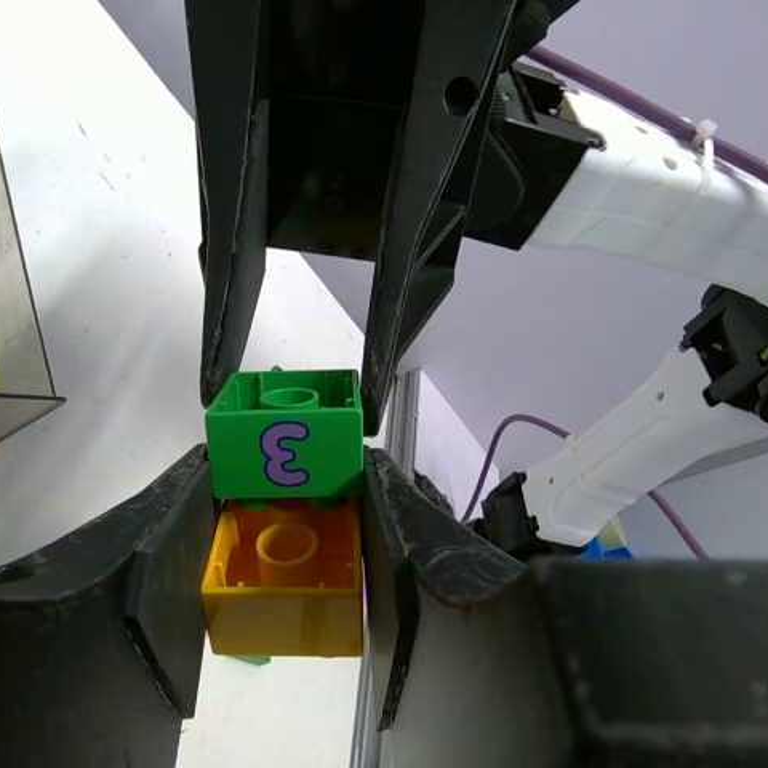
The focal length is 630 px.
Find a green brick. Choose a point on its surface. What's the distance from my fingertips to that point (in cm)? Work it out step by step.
Where the fingertips would meet: pixel (290, 460), depth ≈ 14.9 cm
Green brick: pixel (284, 428), depth ≈ 12.6 cm
Forward = object depth − fingertip depth = 12.6 − 14.9 = -2.3 cm
Right of the fingertips ≈ 0.0 cm
Down from the fingertips ≈ -0.9 cm
Distance = √(forward² + right² + down²) = √((-2.3)² + 0.0² + (-0.9)²) = 2.5 cm
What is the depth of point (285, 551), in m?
0.130
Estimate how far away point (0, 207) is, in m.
0.304
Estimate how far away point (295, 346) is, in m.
0.597
